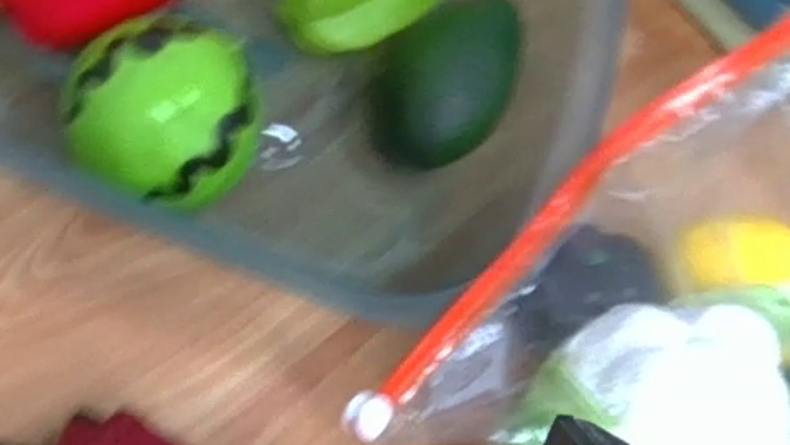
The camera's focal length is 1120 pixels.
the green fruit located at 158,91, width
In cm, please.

8.0 cm

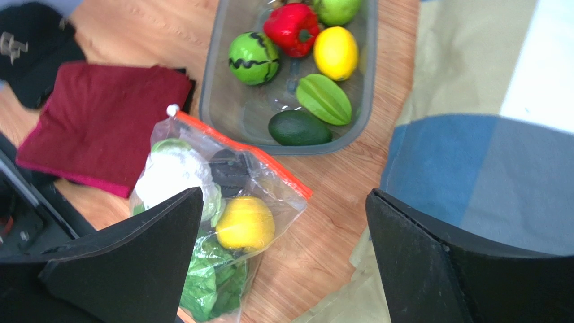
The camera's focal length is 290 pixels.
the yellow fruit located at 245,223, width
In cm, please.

7.6 cm

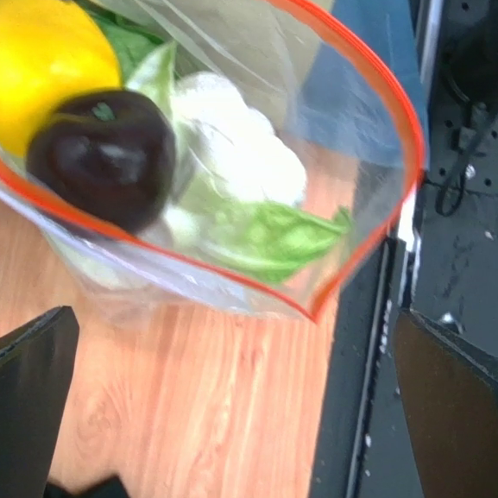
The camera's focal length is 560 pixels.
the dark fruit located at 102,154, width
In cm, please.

5.7 cm

